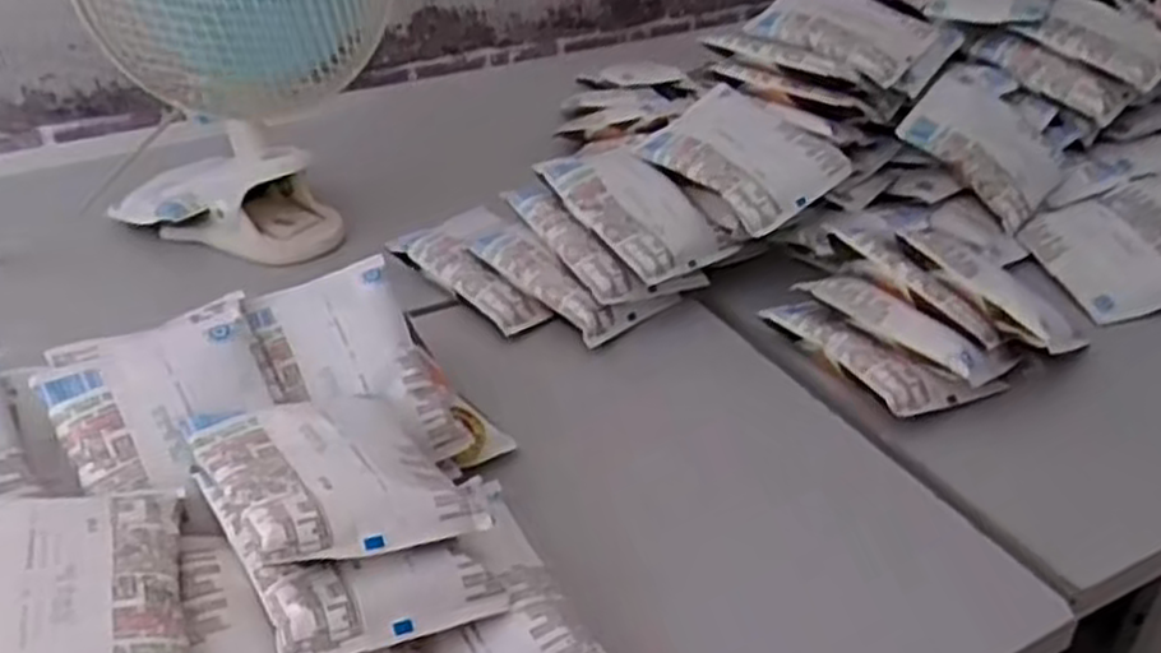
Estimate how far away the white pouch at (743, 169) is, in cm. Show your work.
Edge pixels: (636, 149), (851, 172)
Physical size ≈ 15.7 cm
Size in the image = sqrt((851 - 636)^2 + (172 - 149)^2) = 216 px
Focal length ≈ 1010 px
Depth = focal length * physical size / size in the image = 1010 * 15.7 / 216 = 73.4 cm
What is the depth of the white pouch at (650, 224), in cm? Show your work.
Edge pixels: (534, 166), (740, 247)
Physical size ≈ 15.8 cm
Size in the image = sqrt((740 - 534)^2 + (247 - 166)^2) = 221 px
Depth = focal length * physical size / size in the image = 1010 * 15.8 / 221 = 72.2 cm
